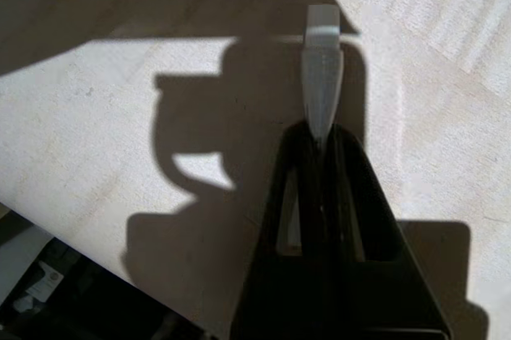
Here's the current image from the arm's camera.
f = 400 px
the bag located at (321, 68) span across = 1 centimetre
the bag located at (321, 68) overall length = 4 centimetres
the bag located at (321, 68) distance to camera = 11 centimetres
